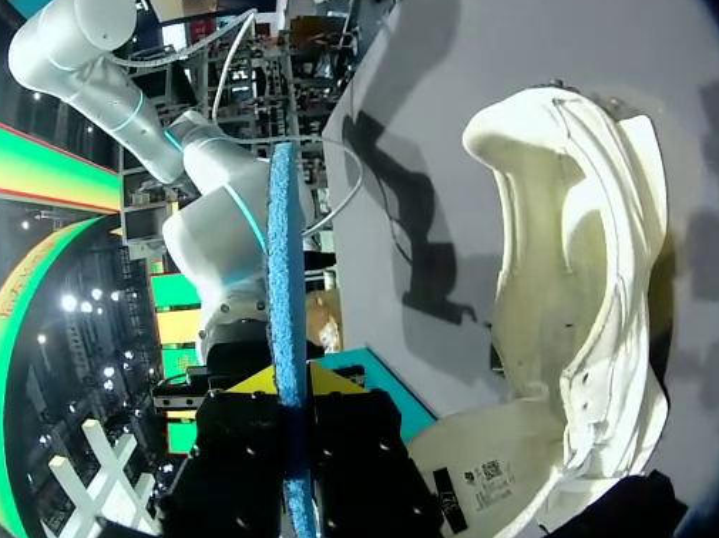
Looking at the surface at (113, 88) and the surface at (69, 234), the one further back is the surface at (69, 234).
The Euclidean distance from the surface at (222, 282) to the surface at (90, 409) measures 6.45 m.
Of the pair the surface at (339, 318) and the surface at (222, 282), the one farther out is the surface at (339, 318).
